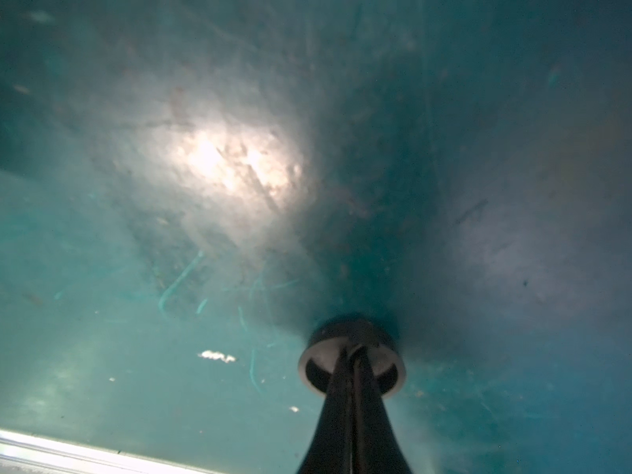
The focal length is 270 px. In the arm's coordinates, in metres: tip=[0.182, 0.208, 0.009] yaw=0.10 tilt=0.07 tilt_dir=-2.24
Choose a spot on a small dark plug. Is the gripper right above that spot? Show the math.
Small dark plug: at (324, 356)
Where the gripper would land: (346, 362)
Gap right in the image ≈ -0.007 m
Gap up in the image ≈ 0.009 m
Image right, in the arm's axes = (cos(yaw), sin(yaw)) = (cos(0.10), sin(0.10)) = (0.995, 0.100)
Image up, in the arm's axes = (-sin(yaw), cos(yaw)) = (-0.100, 0.995)
Move = gap right * image right + gap up * image up = -0.007 * (0.995, 0.100) + 0.009 * (-0.100, 0.995) = (-0.008, 0.008) m
Goal = tip + move = (0.182, 0.208) + (-0.008, 0.008) = (0.174, 0.216) m
Distance to move = sqrt((-0.008)^2 + 0.008^2) = 0.011 m
Lined up (within 0.02 m)? 0.011 < 0.02, so yes
